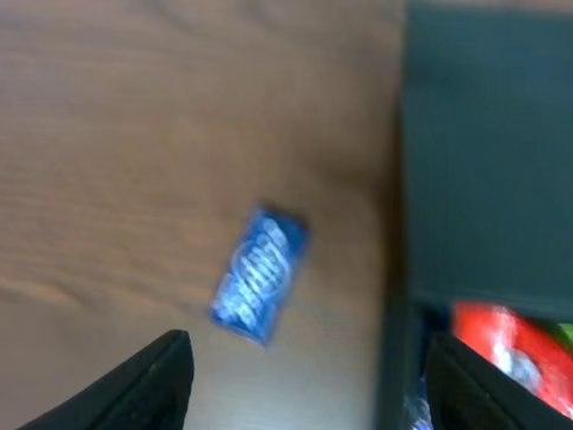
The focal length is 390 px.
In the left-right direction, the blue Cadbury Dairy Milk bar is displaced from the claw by 3.2cm left.
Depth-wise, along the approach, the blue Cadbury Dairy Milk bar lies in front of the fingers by 12.6cm.
